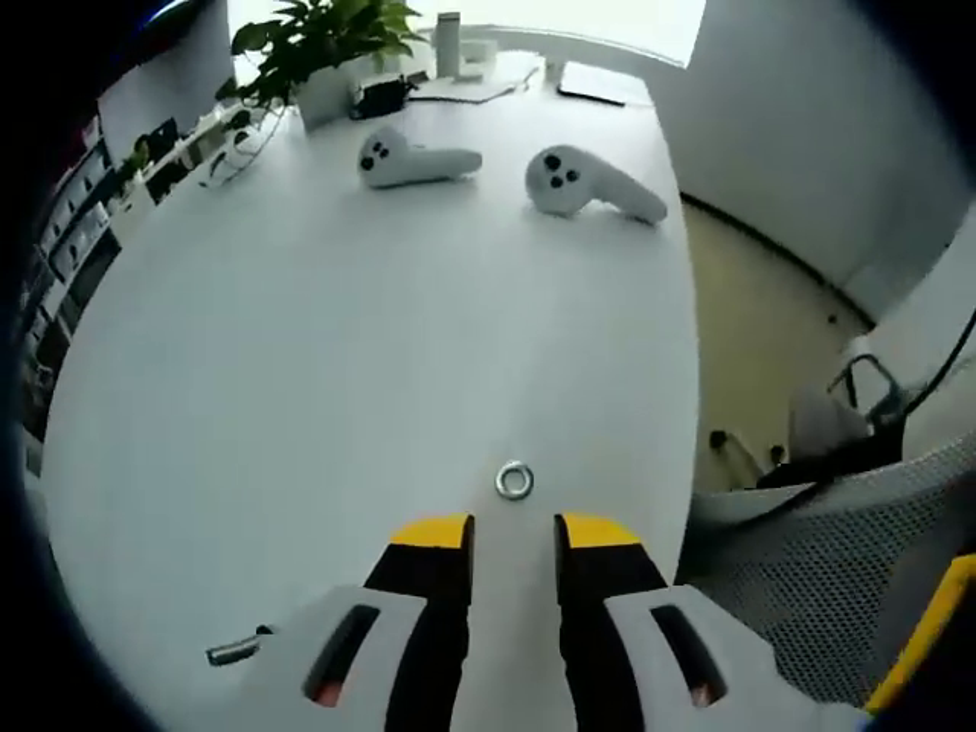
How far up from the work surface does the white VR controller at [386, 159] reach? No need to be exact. 0.05 metres.
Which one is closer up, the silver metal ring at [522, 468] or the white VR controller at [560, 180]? The silver metal ring.
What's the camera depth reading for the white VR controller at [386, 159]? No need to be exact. 0.25 metres.
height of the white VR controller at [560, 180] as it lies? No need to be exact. 0.05 metres.
